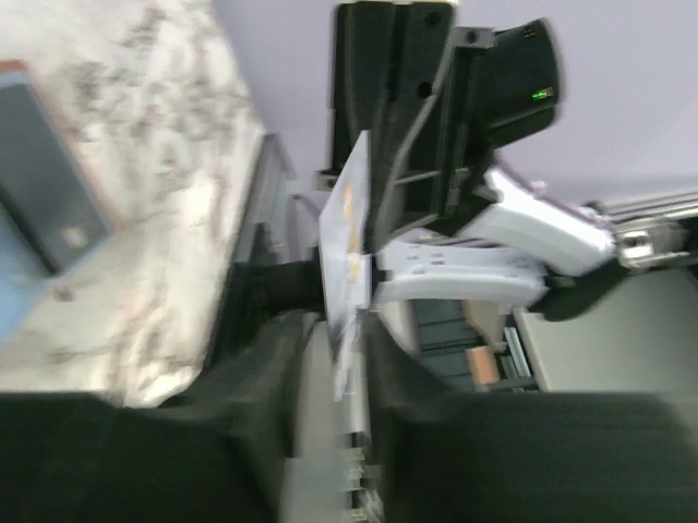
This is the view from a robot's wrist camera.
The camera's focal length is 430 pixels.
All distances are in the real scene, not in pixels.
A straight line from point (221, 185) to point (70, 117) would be 8.4 inches long.
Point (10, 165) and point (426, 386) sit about 8.6 inches from each other.
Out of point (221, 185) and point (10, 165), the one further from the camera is point (221, 185).
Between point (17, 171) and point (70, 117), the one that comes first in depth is point (17, 171).
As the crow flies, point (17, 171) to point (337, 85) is 6.3 inches.
